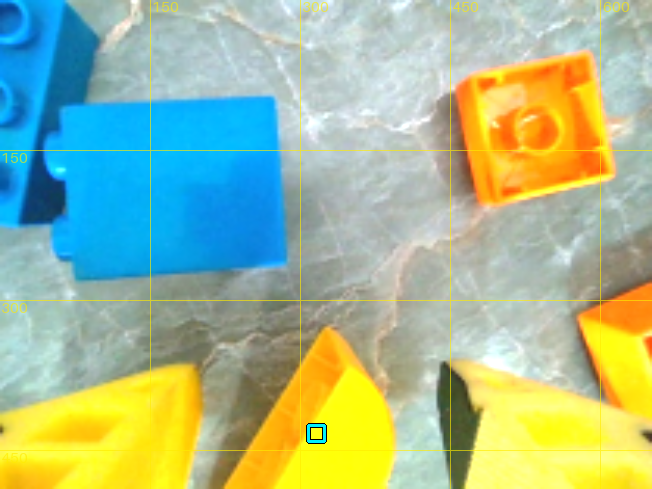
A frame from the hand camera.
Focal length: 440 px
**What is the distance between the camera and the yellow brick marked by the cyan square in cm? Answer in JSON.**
{"answer_cm": 8.3}

